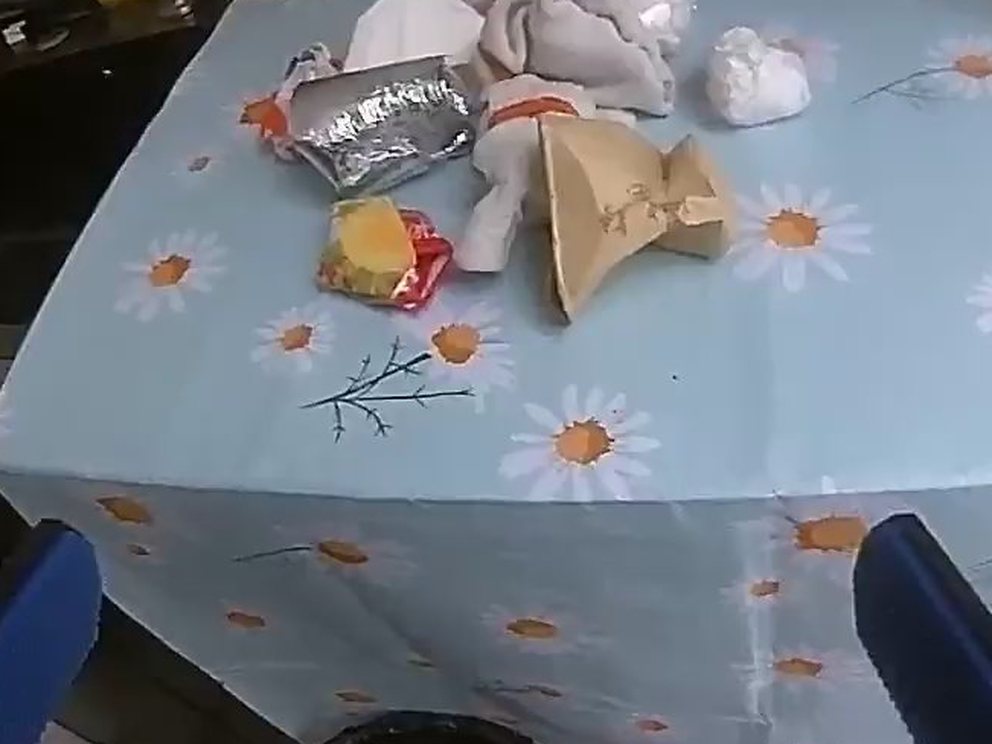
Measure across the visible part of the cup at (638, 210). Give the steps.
Physical size: about 6.9 cm
Edge pixels: (549, 220), (730, 201)
Apparent size = sqrt((730 - 549)^2 + (220 - 201)^2) = 182 px
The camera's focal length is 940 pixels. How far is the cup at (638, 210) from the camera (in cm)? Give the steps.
Distance = focal length * physical size / apparent size = 940 * 6.9 / 182 = 35.6 cm
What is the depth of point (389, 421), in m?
0.361
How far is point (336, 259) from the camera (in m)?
0.411
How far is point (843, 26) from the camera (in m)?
0.469
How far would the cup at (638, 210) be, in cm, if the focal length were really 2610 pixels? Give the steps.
Distance = focal length * physical size / apparent size = 2610 * 6.9 / 182 = 99.0 cm
